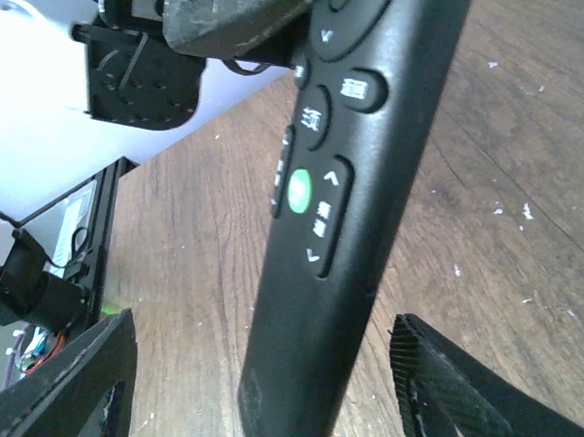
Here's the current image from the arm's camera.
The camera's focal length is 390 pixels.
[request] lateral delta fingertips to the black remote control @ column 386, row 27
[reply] Right 0.6 inches
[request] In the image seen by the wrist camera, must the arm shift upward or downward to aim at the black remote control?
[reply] Up
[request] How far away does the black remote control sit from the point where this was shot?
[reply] Around 2.3 inches
